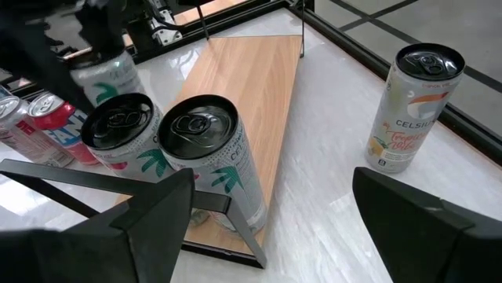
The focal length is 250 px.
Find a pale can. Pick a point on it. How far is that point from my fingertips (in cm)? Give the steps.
Where the fingertips would meet: pixel (273, 183), depth: about 10.9 cm
Pale can: pixel (412, 110), depth: about 24.5 cm
Ahead = object depth - fingertip depth = 24.5 - 10.9 = 13.6 cm
Right of the fingertips: about 14.8 cm
Down from the fingertips: about -4.7 cm
Total distance = sqrt(ahead^2 + right^2 + down^2) = sqrt(13.6^2 + 14.8^2 + (-4.7)^2) = 20.6 cm
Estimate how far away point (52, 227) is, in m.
0.38
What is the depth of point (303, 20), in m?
0.59
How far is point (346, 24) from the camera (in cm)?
205.4
